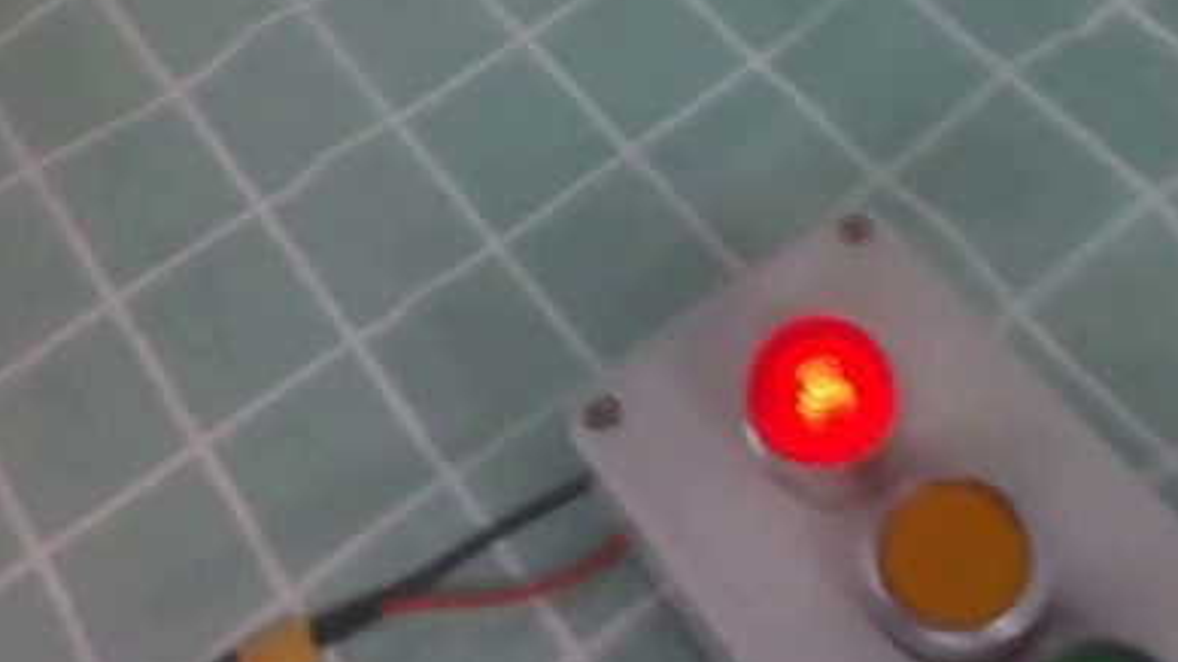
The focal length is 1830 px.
What would you say the width of the lit button is?

2.6 centimeters.

